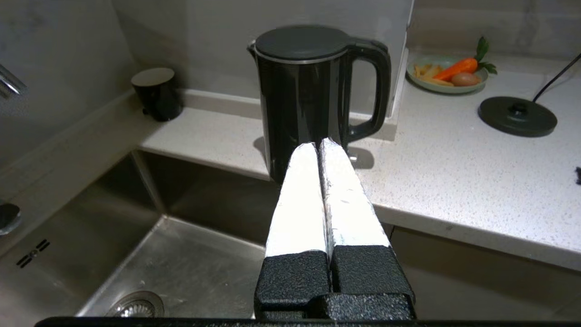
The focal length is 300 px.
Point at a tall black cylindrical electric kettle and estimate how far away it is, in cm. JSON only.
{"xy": [305, 55], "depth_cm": 36.2}
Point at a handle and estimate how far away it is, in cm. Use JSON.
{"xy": [368, 50], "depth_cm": 38.0}
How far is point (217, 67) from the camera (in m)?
0.633
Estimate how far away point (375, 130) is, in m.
0.456
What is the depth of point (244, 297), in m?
0.591
